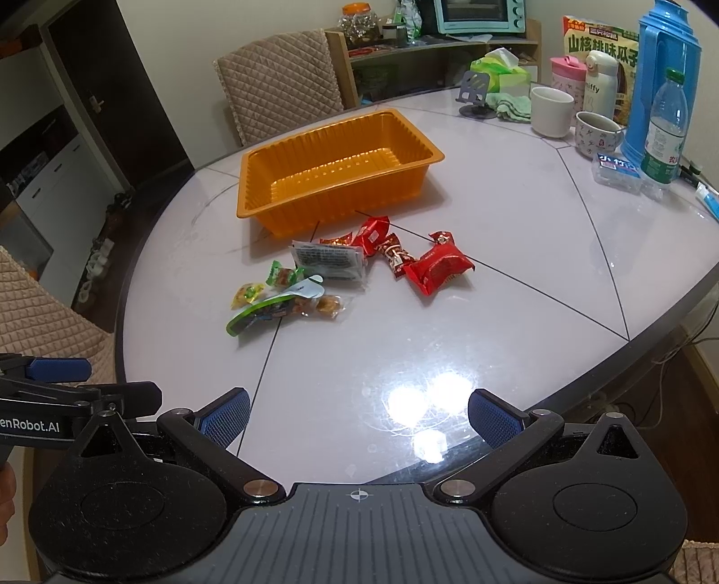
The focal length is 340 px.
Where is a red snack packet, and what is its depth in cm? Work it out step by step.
Location: (443, 262)
Edges: (428, 251), (446, 281)
Size in pixels = √((446 - 428)² + (281 - 251)²) = 35 px
True size ≈ 3.6 cm
Depth = focal length · true size / size in pixels = 340 · 3.6 / 35 = 35.0 cm
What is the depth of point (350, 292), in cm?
37.5
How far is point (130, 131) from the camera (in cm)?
219.1
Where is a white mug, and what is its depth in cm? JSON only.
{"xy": [552, 106], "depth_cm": 44.4}
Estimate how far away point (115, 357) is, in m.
0.392
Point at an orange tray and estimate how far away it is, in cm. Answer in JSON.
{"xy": [370, 161], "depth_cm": 53.0}
